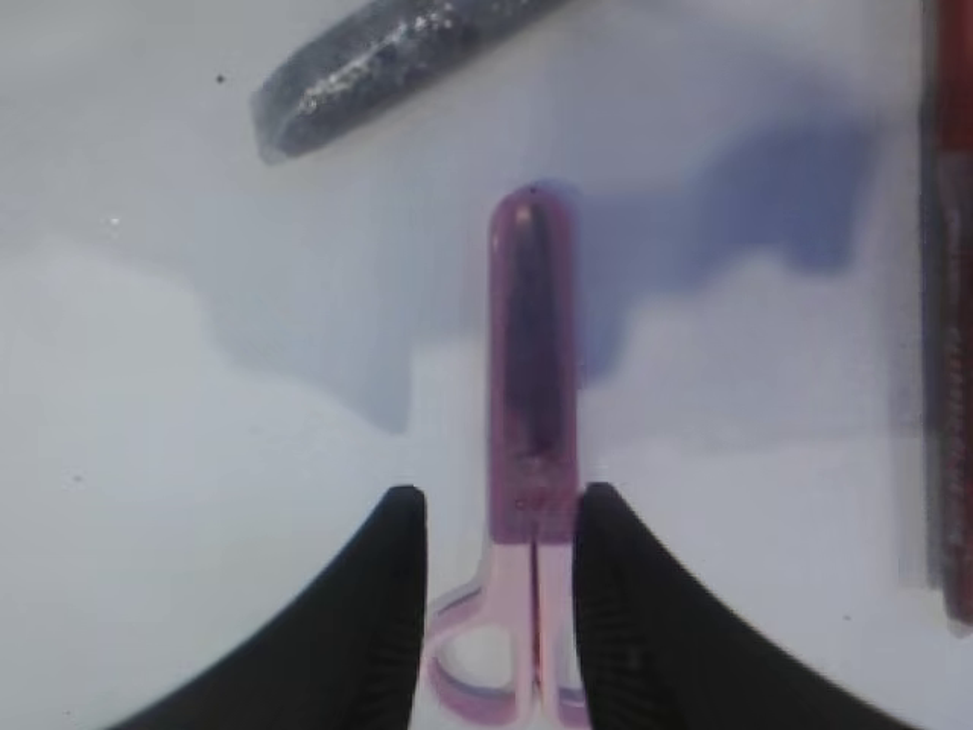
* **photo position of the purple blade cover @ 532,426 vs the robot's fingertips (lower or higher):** higher
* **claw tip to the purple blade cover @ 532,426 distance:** 2.8 centimetres
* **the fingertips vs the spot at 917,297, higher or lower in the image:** lower
